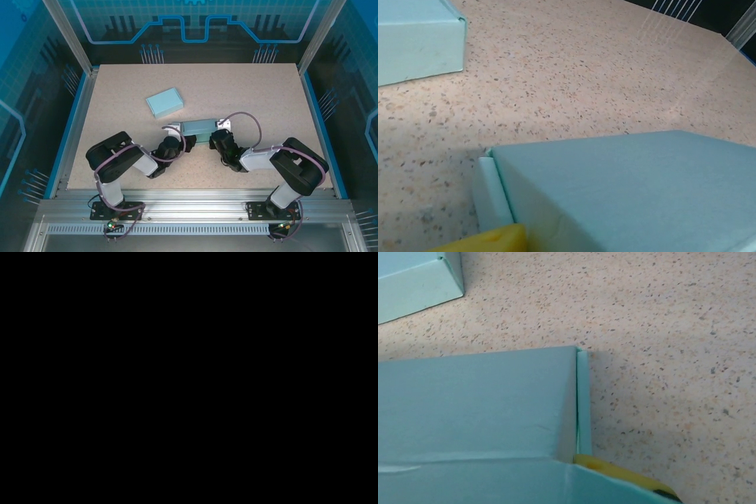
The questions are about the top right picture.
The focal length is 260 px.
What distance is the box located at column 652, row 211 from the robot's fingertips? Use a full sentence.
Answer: From the fingertips, the distance to the box located at column 652, row 211 comes to 1.1 in.
